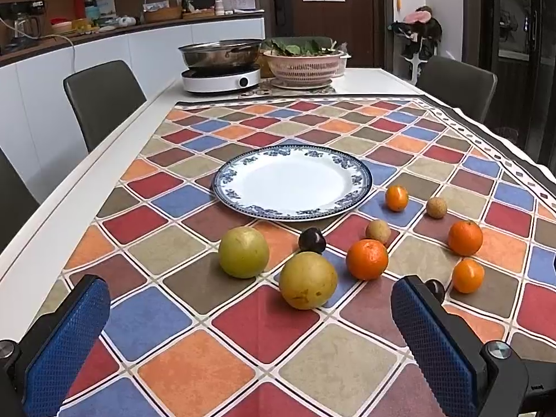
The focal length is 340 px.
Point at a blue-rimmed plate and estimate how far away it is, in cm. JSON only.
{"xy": [283, 182], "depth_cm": 47.4}
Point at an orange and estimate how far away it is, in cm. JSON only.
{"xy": [367, 258], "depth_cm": 28.6}
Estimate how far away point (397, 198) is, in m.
0.39
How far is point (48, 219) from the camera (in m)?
0.43
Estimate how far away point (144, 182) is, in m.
0.51
